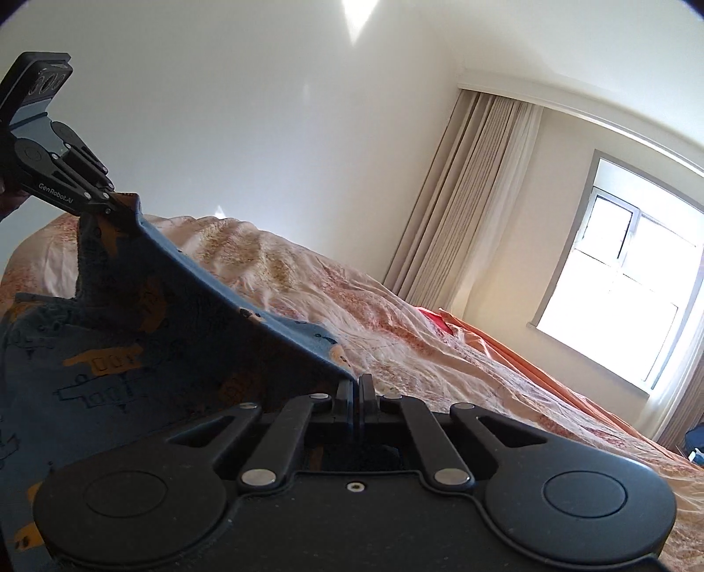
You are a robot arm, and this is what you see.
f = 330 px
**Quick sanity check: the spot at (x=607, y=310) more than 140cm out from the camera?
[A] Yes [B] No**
A

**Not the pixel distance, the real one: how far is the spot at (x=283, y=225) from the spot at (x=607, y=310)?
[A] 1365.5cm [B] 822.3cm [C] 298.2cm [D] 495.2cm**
C

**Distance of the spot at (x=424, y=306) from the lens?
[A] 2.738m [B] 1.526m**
A

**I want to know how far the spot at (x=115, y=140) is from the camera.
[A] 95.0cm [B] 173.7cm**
A

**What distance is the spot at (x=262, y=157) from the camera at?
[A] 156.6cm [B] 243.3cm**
A

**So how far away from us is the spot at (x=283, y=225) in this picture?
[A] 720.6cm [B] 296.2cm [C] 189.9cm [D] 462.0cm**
C

